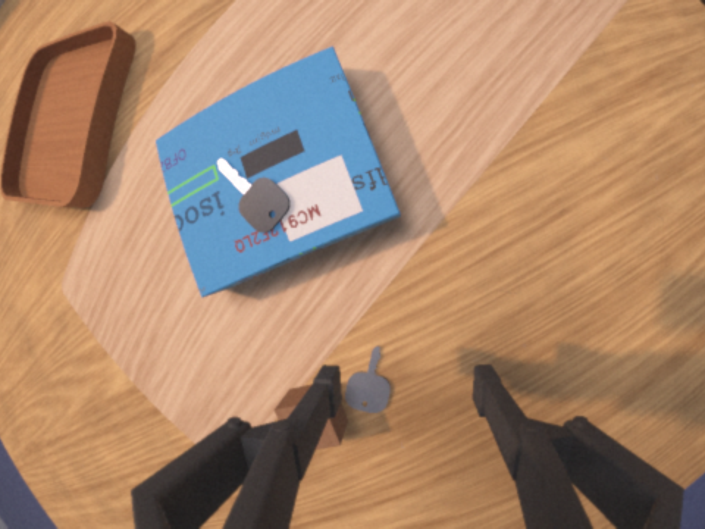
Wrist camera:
Query: Along the direction of approach, how far does the key at (259, 200) lie ahead of the tips? Give it in cm. Digits only.
Result: 3.9
Query: Along the direction of approach, how far does the box at (285, 147) lie ahead of the tips? Give it in cm. Digits only.
Result: 4.2
Query: Along the direction of approach, how far does the tray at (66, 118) lie ahead of the tips? Give it in cm. Digits only.
Result: 7.0
Query: Along the direction of approach, how far does the key at (367, 387) lie ahead of the tips? Give it in cm. Digits only.
Result: 7.0
